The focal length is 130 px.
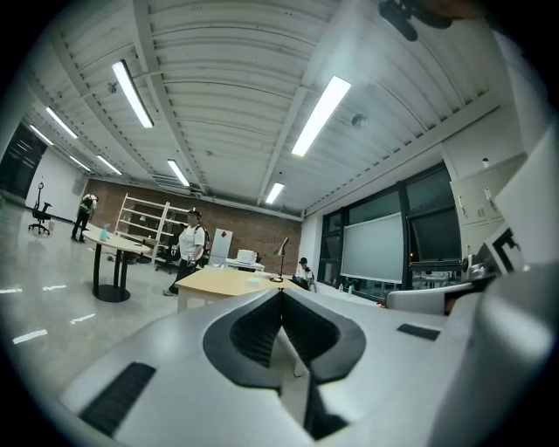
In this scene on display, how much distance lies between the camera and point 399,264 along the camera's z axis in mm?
1853

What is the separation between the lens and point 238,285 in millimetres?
987

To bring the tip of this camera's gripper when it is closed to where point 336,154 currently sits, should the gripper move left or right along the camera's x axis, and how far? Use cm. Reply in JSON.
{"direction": "right", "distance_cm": 105.1}

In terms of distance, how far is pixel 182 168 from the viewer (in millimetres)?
3246

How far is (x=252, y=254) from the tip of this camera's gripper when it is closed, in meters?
2.777

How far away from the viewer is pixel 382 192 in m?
2.478

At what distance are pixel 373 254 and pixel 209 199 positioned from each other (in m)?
5.190

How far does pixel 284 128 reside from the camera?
5.476 feet

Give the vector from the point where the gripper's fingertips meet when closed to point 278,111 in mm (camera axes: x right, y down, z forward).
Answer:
(-24, -1650, 1433)

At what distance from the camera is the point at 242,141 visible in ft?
7.274

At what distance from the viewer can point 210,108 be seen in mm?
1514

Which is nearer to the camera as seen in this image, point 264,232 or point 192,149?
point 192,149

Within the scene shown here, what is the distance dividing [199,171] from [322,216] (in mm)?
4192

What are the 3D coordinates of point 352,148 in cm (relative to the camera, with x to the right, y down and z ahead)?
(127.8, -130.6, 195.6)

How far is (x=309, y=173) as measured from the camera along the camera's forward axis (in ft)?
9.464

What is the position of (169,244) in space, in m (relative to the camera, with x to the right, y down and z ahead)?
(-3.595, 0.677, 3.545)

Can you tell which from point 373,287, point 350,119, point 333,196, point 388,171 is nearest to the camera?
point 350,119

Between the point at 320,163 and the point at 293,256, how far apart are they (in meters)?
3.688

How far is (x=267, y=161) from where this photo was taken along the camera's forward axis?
2702 mm

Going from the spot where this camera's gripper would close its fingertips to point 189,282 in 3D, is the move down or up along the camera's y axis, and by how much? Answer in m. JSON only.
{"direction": "down", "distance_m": 0.356}

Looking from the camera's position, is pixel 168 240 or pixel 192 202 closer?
pixel 168 240

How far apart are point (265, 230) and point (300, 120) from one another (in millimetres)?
3958

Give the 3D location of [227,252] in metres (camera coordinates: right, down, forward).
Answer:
(-1.614, 0.921, 3.907)

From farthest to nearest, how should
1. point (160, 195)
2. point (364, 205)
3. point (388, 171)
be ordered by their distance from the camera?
point (160, 195), point (364, 205), point (388, 171)

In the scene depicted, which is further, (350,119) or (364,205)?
(364,205)

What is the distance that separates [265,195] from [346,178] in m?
2.587

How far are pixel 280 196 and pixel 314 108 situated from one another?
3.268 metres
